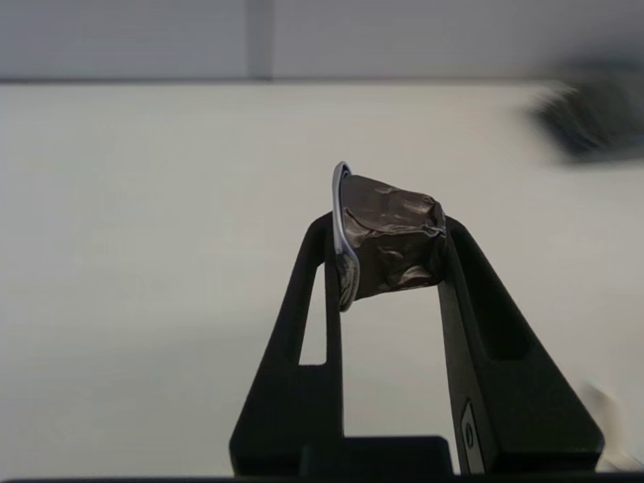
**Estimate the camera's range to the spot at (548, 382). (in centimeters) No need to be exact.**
7 cm.

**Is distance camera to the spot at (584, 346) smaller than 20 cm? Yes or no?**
No.

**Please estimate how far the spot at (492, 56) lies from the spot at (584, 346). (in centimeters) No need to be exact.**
27 cm.

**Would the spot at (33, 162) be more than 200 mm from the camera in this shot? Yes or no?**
Yes.

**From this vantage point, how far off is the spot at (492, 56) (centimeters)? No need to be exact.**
38 cm.

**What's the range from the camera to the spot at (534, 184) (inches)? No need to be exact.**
16 in.

